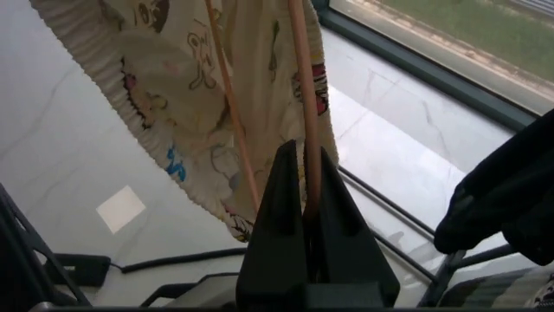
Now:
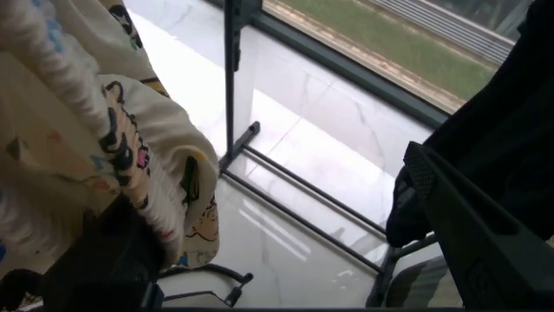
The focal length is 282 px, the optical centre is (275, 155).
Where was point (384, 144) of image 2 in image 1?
[452, 146]
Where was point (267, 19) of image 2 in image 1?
[334, 16]
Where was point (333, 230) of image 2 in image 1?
[390, 234]
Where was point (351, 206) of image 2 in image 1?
[407, 209]
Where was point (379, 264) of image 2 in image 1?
[434, 273]
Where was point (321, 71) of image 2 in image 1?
[387, 68]
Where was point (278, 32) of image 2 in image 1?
[344, 29]
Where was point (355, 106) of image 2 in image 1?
[422, 105]
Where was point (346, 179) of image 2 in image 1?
[405, 181]
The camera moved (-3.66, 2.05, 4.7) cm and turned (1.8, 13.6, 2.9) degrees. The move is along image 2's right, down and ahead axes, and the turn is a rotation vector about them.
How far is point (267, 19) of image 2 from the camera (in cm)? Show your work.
In image 1: (334, 16)
Lens distortion: small
With the camera's turn undone = (334, 16) rotated by (-1.8, -13.6, -2.9) degrees = (259, 28)
Disparity in y = 28 - 19 = 9 px, too small to triangulate
Depth ≈ 124.2 cm
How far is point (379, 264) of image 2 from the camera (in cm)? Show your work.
In image 1: (434, 273)
Lens distortion: small
With the camera's turn undone = (434, 273) rotated by (-1.8, -13.6, -2.9) degrees = (362, 265)
Disparity in x = 362 - 379 = -17 px
Pixels from centre = 362 - 275 = 87 px
Depth = (focal length * move right - pixels from centre * move ahead) / disparity = (282 * (-3.66) - 87 * 4.7) / (-17) = (-1032.12 - 408.9) / (-17) = -1441.02 / (-17) = 84.8 cm
